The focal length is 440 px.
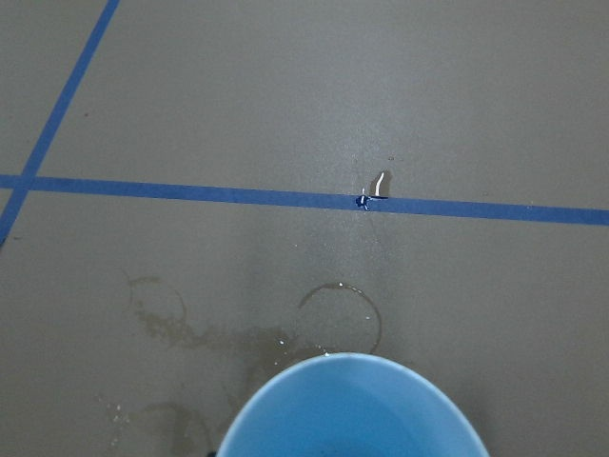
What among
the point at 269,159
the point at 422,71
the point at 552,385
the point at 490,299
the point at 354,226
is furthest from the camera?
the point at 422,71

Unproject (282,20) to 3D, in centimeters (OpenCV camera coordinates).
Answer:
(-1.7, -15.5, 33.0)

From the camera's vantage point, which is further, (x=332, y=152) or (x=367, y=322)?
(x=332, y=152)

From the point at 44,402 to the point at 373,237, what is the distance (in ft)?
0.605

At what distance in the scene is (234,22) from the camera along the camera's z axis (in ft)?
1.086

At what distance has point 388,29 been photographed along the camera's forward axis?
0.322m

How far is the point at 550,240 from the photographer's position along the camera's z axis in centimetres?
24.0

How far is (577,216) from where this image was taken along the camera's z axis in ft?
0.806

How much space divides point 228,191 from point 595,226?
0.208 metres

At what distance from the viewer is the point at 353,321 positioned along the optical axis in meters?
0.223

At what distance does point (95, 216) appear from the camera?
25.7cm

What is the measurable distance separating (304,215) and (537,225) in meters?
0.130

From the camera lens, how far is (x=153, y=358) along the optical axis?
0.715 feet

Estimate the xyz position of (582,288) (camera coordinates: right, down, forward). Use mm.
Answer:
(144, 32, 226)

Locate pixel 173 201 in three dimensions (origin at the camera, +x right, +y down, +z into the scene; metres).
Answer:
(-0.078, -0.015, 0.260)

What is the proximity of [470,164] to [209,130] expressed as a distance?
6.46 inches

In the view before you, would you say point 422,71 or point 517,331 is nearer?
point 517,331

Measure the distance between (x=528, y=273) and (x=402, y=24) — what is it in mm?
202

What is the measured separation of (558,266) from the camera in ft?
0.763

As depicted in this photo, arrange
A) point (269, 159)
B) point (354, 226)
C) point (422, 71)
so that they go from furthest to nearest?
point (422, 71) → point (269, 159) → point (354, 226)

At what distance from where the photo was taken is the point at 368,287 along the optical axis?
0.231 metres

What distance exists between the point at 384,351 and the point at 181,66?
0.778 feet

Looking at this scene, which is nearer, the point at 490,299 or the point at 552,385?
the point at 552,385
